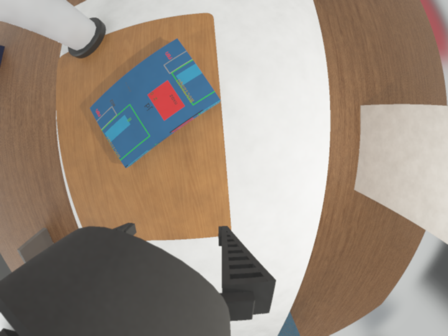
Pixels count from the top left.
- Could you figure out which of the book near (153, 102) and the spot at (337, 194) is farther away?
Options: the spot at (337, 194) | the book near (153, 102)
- the spot at (337, 194)
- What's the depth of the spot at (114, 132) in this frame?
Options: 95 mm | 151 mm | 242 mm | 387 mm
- 242 mm
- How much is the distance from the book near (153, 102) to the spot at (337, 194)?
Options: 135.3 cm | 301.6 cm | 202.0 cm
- 135.3 cm
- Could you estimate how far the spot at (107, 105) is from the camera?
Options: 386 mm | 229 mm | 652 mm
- 229 mm
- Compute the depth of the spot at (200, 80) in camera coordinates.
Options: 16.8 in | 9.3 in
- 9.3 in
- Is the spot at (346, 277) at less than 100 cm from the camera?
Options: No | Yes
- No
